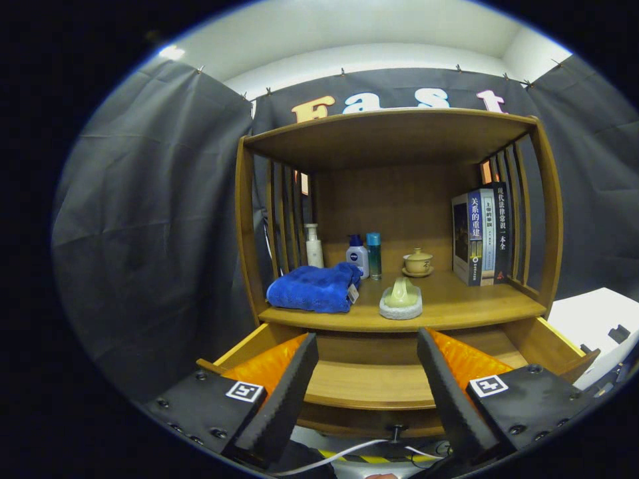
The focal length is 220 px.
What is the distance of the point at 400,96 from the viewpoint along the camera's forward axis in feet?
3.303

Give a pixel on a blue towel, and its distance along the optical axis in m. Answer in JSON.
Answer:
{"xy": [314, 287], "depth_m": 0.405}

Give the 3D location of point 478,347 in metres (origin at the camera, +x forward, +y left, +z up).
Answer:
(0.318, -0.328, -0.272)

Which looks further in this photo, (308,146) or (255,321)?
(308,146)

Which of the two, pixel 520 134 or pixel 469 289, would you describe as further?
pixel 469 289

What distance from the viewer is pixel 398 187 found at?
0.624 m

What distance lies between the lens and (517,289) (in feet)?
1.031

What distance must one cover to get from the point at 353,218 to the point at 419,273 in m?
0.284

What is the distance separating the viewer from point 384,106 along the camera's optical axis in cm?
104.9

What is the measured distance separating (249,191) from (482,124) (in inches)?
18.78

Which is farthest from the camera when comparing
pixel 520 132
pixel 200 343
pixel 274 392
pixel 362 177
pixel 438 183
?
pixel 200 343

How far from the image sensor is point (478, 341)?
338 millimetres

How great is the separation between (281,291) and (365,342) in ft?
0.823

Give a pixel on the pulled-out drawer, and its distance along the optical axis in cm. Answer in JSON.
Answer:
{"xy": [371, 386], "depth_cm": 29.9}

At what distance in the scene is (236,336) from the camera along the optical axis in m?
1.034

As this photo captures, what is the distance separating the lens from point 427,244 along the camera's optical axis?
23.91 inches

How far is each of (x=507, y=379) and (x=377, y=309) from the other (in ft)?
1.155

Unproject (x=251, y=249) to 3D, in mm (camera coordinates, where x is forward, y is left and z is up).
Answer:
(411, 134, -20)

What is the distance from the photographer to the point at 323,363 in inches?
15.65
